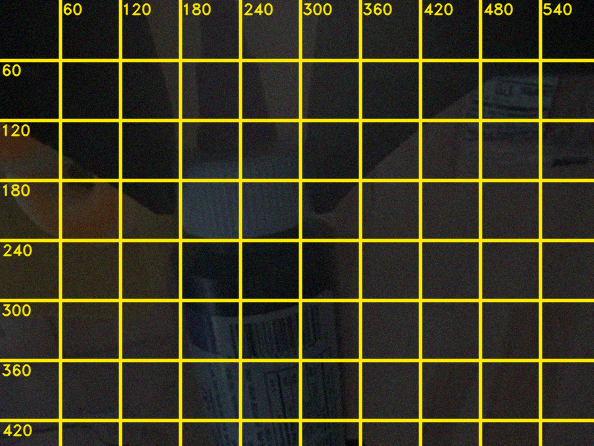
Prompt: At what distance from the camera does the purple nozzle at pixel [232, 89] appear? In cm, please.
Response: 9.2

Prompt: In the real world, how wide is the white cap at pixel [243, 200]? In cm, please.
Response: 1.4

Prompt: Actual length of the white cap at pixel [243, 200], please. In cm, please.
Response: 2.3

